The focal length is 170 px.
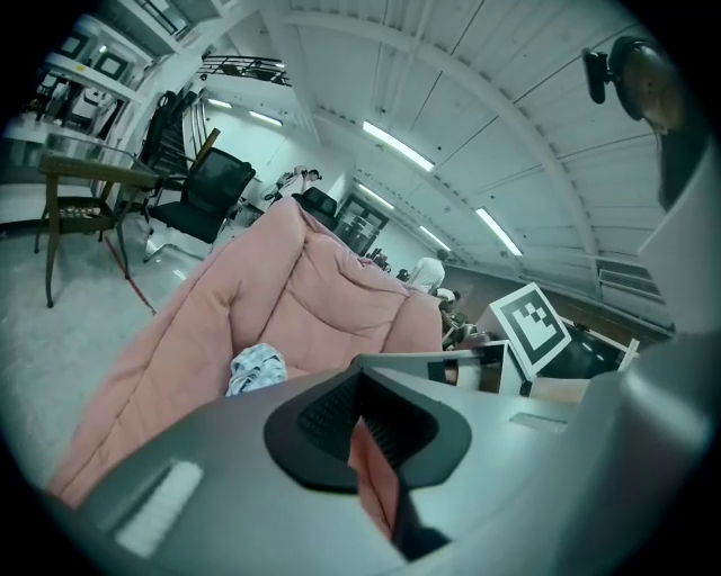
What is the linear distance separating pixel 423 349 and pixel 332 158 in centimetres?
482.9

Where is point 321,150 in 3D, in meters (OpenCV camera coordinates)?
(-0.983, -3.513, 3.643)

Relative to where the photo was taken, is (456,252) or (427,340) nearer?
(427,340)

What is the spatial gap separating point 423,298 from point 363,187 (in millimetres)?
4828

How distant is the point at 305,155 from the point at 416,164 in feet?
9.236

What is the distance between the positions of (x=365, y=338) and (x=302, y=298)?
221mm

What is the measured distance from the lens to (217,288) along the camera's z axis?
0.782 feet

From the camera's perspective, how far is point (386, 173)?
3758 millimetres

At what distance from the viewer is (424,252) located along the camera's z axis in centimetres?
474.6

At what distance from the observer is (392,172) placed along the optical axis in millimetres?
3563

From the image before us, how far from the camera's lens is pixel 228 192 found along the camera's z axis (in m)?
1.112

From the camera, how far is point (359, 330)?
19.61 inches

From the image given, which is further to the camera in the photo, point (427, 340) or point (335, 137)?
point (335, 137)

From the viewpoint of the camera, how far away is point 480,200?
2584 millimetres

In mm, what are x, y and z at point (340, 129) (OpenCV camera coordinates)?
(-410, -3365, 2881)

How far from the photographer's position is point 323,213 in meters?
1.551

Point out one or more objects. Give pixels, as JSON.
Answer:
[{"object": "cloth", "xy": [258, 368]}]

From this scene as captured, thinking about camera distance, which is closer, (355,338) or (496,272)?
(355,338)
